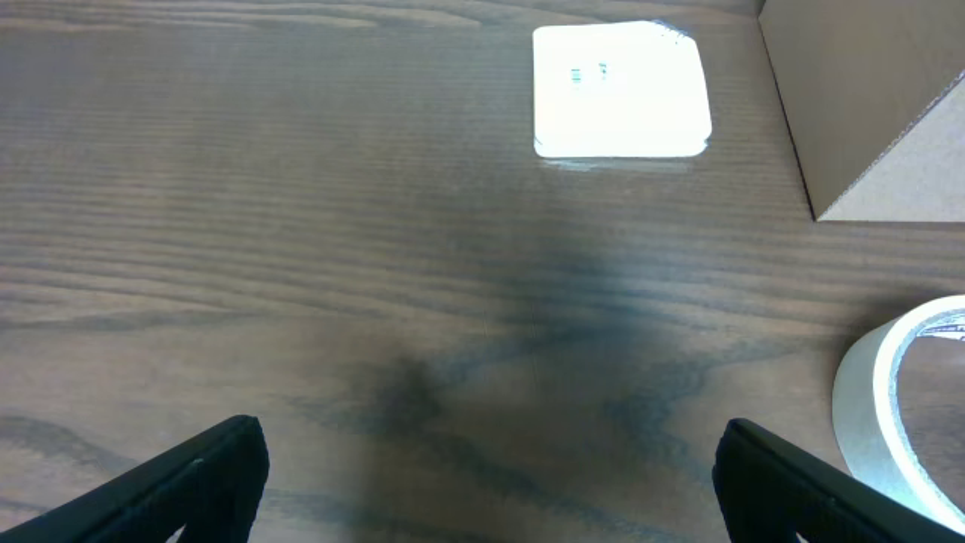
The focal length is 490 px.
Q1. how much distance between gripper fingers and the white tape roll
a: 6.9 centimetres
b: 13.8 centimetres
A1. b

